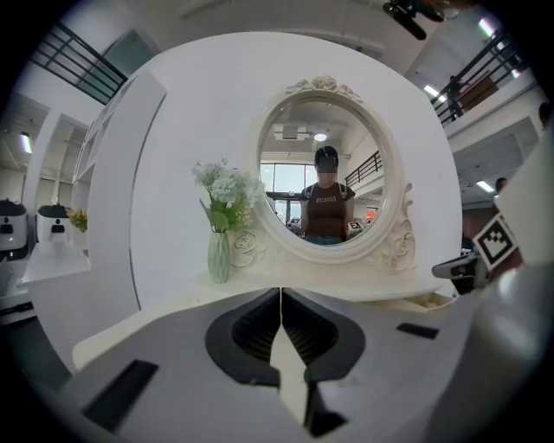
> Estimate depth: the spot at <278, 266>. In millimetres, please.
373 mm
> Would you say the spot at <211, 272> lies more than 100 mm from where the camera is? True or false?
true
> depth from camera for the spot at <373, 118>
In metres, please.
0.337 m
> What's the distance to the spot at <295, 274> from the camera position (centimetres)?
36.7 cm
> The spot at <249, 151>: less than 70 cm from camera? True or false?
true
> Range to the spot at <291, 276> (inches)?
14.4 in
